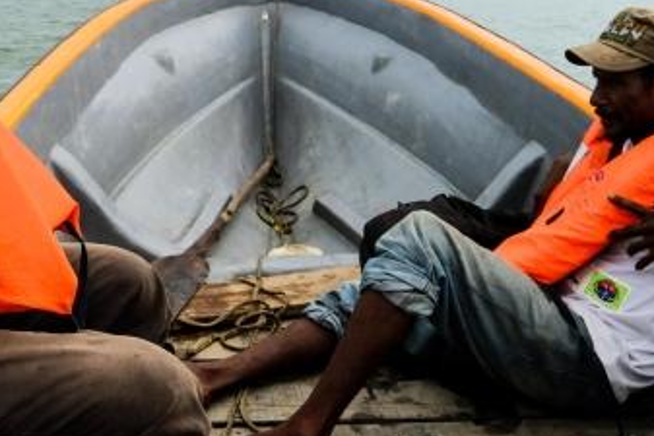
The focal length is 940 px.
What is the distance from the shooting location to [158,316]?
2092mm

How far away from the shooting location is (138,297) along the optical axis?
205cm

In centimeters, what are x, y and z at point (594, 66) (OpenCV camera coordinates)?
(68, -40, 256)

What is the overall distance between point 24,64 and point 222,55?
438 inches

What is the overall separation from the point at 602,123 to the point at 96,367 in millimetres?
1884

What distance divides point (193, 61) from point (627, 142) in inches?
106

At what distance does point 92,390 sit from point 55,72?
2.54m

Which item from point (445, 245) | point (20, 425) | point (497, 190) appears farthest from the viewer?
point (497, 190)

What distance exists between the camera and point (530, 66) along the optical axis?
405 centimetres

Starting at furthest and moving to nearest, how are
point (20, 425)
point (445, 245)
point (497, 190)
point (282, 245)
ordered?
point (282, 245), point (497, 190), point (445, 245), point (20, 425)

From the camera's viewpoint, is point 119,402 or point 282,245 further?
point 282,245

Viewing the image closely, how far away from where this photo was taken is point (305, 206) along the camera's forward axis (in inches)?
191

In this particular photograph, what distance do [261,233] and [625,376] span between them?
236 centimetres

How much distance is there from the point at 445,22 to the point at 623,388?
2568 mm

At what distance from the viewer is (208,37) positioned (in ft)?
16.9

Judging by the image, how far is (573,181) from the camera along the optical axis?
2.86 m

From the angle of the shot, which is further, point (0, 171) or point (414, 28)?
point (414, 28)

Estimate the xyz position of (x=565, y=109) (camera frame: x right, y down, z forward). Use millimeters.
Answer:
(886, -416, 3720)

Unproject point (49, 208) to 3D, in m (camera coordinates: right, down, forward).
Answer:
(-0.55, -0.02, 1.82)

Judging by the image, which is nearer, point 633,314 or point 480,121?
point 633,314

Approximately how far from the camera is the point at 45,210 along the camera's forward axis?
1.82m

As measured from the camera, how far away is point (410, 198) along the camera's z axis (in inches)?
179

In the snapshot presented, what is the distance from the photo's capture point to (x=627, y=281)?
2603 millimetres
